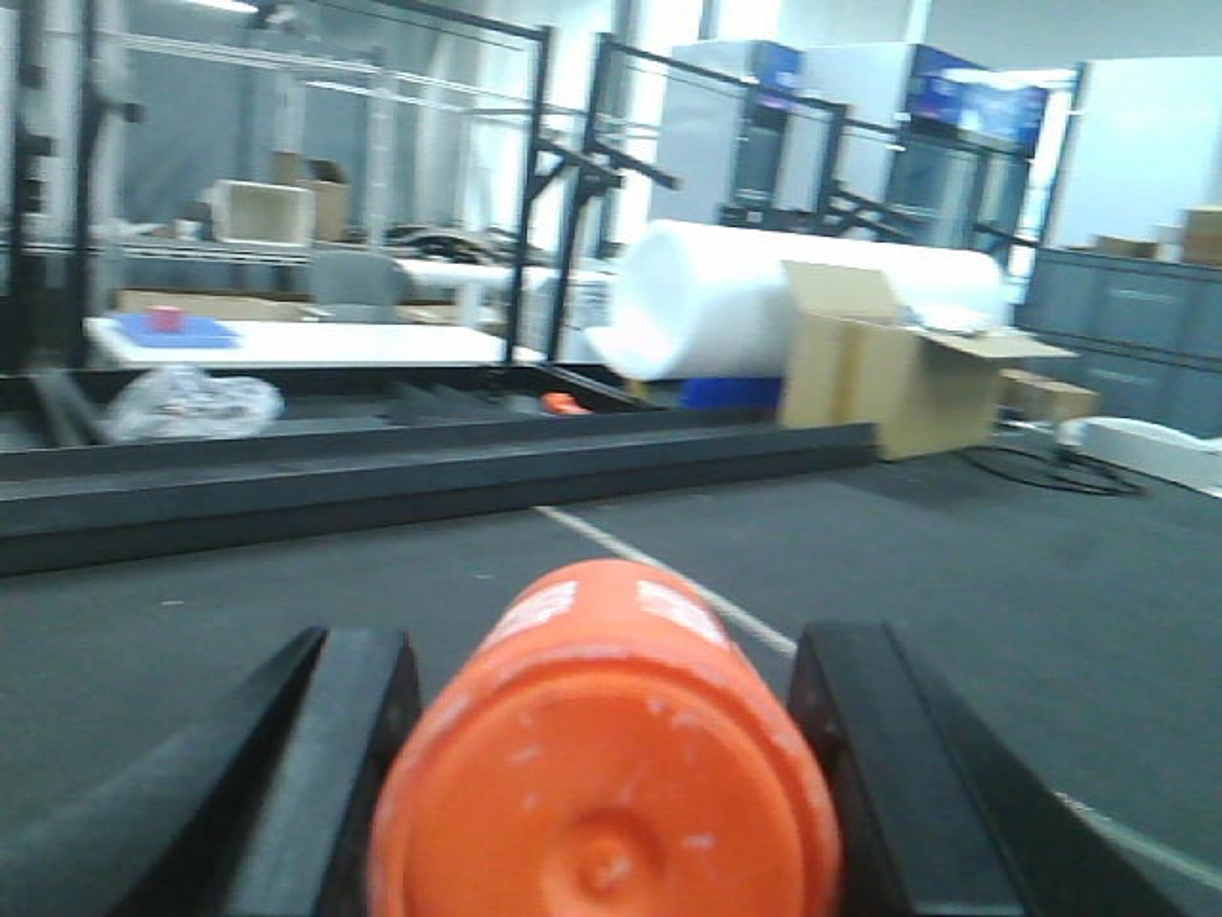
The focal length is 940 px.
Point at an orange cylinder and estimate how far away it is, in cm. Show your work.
Position in the image: (608, 765)
Endpoints: (409, 738), (800, 738)
Apparent size = 800 − 409 = 391 px
Real size ≈ 3.9 cm
Distance from the camera = focal length × real size / apparent size = 940 × 3.9 / 391 = 9.4 cm
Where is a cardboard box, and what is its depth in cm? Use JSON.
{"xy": [863, 367], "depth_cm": 170.6}
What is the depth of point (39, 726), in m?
0.690
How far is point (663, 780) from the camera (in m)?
0.093
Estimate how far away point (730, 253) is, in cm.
177.6
